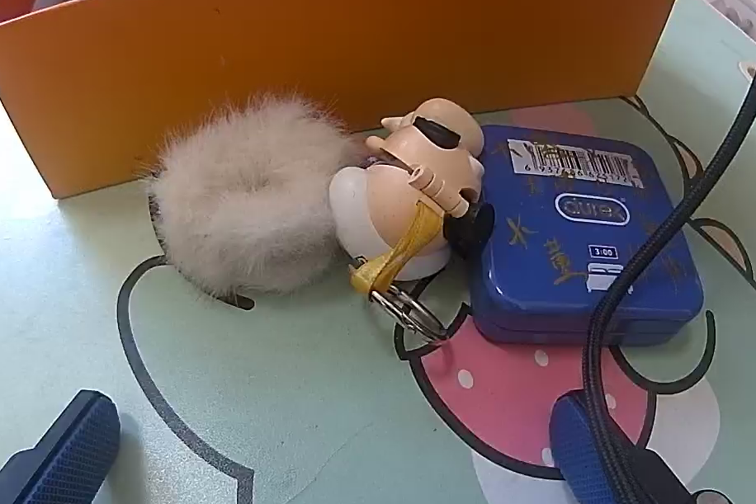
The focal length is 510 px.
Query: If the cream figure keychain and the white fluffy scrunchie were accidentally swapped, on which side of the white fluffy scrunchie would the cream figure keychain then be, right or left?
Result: left
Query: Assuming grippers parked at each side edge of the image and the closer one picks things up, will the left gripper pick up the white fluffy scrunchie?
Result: yes
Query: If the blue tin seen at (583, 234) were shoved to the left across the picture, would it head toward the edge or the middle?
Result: the middle
